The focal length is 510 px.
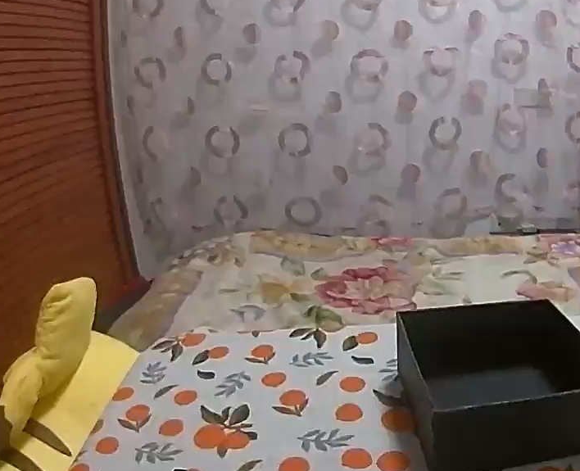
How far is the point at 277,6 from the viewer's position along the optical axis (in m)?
2.036

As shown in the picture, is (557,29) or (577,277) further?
(557,29)

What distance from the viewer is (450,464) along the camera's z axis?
268mm

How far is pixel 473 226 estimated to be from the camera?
219.0 centimetres

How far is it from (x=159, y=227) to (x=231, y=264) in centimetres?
112.1

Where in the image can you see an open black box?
(505, 387)

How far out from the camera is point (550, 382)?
34.3 cm

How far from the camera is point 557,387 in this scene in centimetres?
33.5

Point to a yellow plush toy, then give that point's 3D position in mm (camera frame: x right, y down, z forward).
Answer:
[26, 428], at (-324, 203, 508)

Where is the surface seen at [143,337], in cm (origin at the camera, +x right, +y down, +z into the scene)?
(-31.0, 19.8, 100.9)

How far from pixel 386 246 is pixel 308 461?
1.226 metres

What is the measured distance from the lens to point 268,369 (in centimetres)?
42.3

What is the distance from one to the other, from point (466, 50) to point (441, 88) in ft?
0.666

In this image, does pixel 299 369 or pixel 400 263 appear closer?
pixel 299 369

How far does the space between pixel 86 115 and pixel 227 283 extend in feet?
1.873

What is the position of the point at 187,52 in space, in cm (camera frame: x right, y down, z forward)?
(-48.5, -82.0, 212.5)

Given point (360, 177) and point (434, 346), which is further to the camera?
point (360, 177)

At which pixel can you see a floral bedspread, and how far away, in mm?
(411, 273), 1304 mm

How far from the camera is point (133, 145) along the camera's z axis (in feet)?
7.471

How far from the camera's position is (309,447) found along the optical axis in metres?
0.323
